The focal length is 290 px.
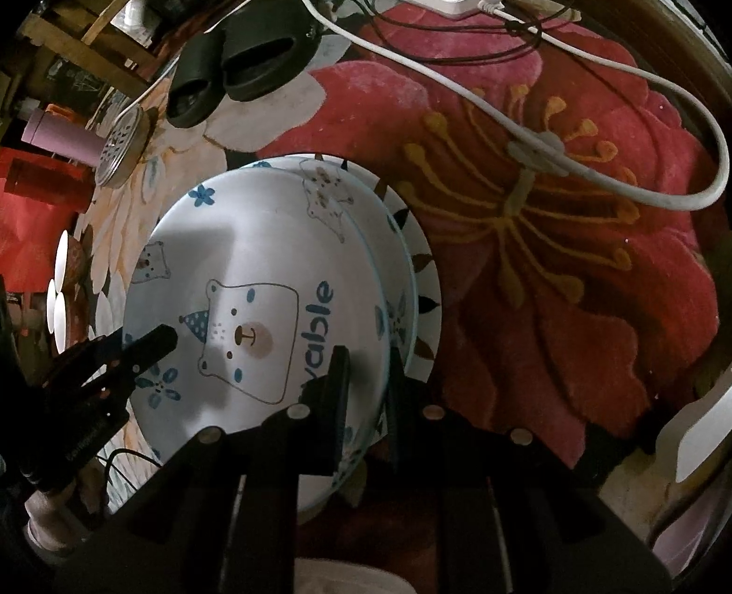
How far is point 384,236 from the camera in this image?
125 millimetres

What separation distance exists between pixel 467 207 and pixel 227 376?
180mm

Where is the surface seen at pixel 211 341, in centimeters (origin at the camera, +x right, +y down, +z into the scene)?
(-9.8, 2.8, 16.2)

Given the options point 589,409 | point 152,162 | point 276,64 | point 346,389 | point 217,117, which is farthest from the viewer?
point 152,162

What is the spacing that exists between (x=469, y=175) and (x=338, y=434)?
0.165 m

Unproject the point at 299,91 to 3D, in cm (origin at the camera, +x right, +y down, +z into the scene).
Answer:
(-6.0, -18.6, 20.8)

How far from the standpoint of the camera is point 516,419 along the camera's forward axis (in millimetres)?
147

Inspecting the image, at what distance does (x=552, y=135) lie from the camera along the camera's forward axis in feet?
0.488

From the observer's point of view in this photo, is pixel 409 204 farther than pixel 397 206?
Yes

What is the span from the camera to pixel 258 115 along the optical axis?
0.218 meters

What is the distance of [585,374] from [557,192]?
0.117 metres

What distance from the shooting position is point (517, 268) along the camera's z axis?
153mm

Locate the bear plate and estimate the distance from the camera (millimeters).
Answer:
(255, 252), 155 millimeters

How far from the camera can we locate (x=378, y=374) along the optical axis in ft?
0.331

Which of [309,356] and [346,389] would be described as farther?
[309,356]

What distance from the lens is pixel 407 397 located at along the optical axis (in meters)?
0.088

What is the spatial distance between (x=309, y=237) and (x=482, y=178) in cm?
11.5

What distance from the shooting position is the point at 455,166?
6.60 inches
